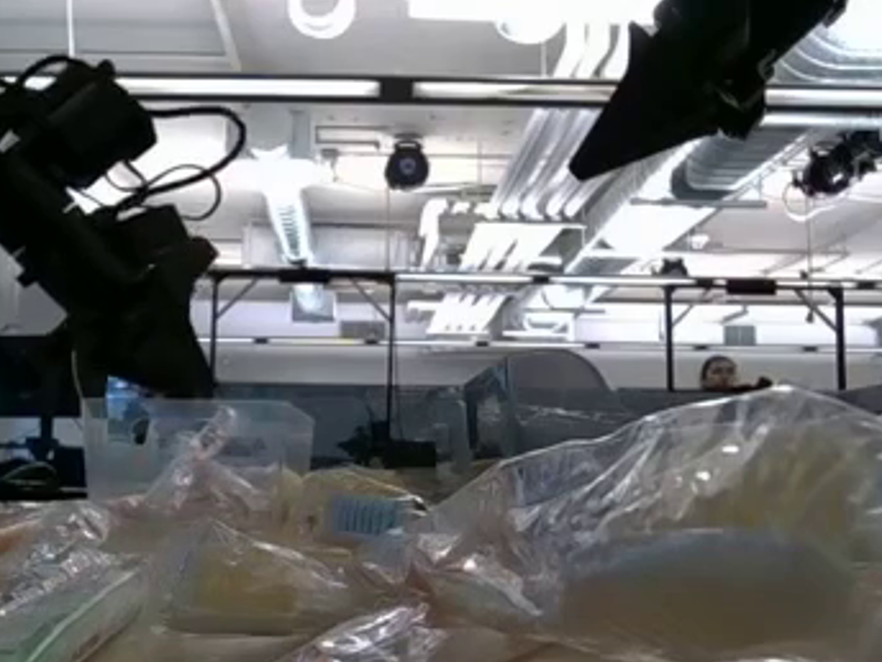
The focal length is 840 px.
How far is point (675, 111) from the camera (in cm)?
41.8
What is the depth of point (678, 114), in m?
0.42
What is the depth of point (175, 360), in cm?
57.1
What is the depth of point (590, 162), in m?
0.45
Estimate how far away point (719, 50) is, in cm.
34.7
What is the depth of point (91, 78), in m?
0.57
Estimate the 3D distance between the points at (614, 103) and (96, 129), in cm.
32.9
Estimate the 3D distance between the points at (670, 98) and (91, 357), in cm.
41.5
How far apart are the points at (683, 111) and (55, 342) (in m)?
0.44
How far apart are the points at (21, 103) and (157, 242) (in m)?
0.12
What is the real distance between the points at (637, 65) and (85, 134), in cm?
34.4
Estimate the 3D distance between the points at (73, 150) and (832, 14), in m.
0.44
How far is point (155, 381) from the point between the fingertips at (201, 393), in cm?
3.4
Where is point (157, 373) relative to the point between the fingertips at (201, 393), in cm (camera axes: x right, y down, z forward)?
-3.1, -1.5, -0.3
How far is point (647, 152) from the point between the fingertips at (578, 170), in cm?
3.7
